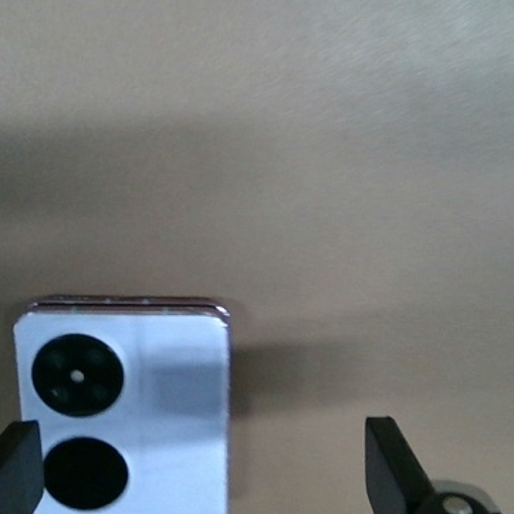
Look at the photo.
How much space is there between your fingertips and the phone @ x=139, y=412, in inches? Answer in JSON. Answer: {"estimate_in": 1.3}
